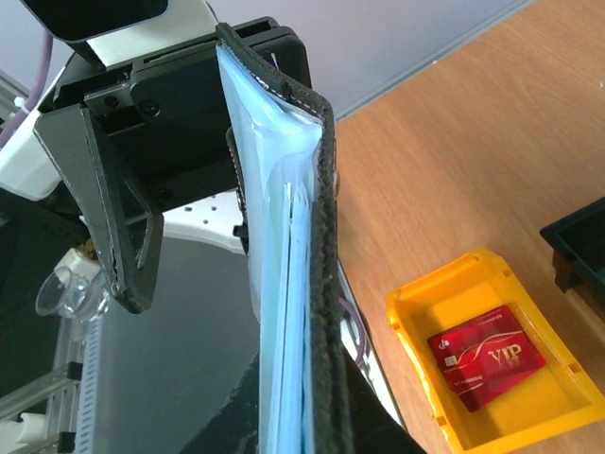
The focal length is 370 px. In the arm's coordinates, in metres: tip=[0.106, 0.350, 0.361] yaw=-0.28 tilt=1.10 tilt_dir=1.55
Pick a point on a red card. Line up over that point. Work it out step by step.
Red card: at (484, 355)
Where the gripper would land: (454, 433)
Error right in the image ≈ 0.036 m
Error up in the image ≈ 0.072 m
Image right, in the arm's axes = (cos(yaw), sin(yaw)) = (cos(-0.28), sin(-0.28)) = (0.961, -0.276)
Image up, in the arm's axes = (-sin(yaw), cos(yaw)) = (0.276, 0.961)
Move = error right * image right + error up * image up = 0.036 * (0.961, -0.276) + 0.072 * (0.276, 0.961) = (0.054, 0.059) m
New position = tip + move = (0.106, 0.350) + (0.054, 0.059) = (0.160, 0.409) m
Length of the move = sqrt(0.054^2 + 0.059^2) = 0.080 m
Lined up already (within 0.02 m)? 0.080 >= 0.02, so no
